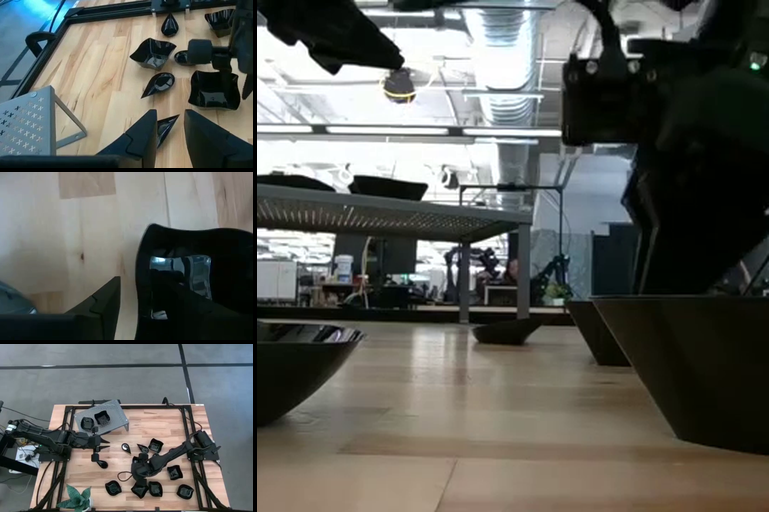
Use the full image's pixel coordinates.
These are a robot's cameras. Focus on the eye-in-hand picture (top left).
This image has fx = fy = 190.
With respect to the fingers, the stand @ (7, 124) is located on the left.
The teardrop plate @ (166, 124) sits 0.227 m from the gripper's fingertips.
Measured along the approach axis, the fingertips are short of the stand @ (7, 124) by 0.107 m.
